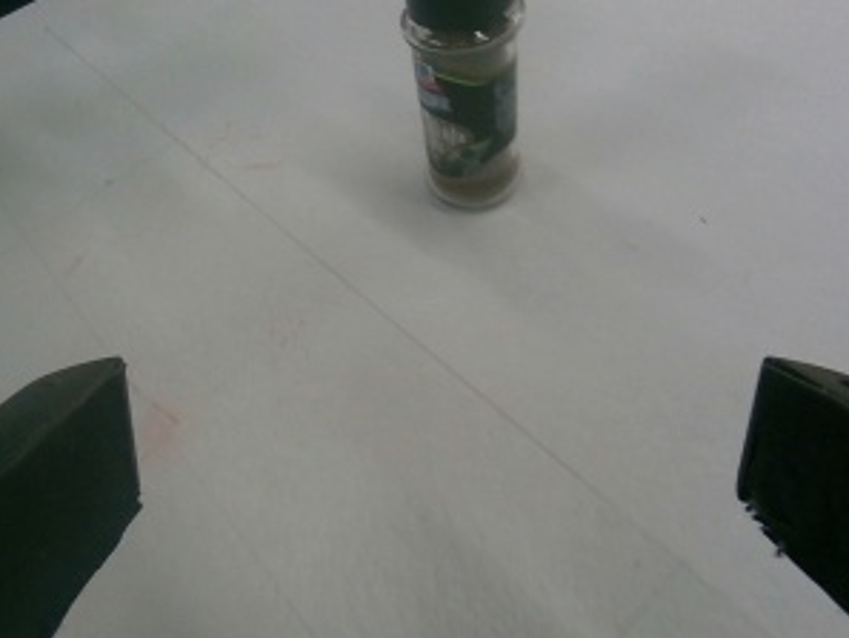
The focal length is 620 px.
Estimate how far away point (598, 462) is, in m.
0.199
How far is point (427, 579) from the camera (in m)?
0.188
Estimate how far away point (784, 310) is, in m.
0.217
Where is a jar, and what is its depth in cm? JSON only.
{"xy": [461, 118], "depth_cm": 22.8}
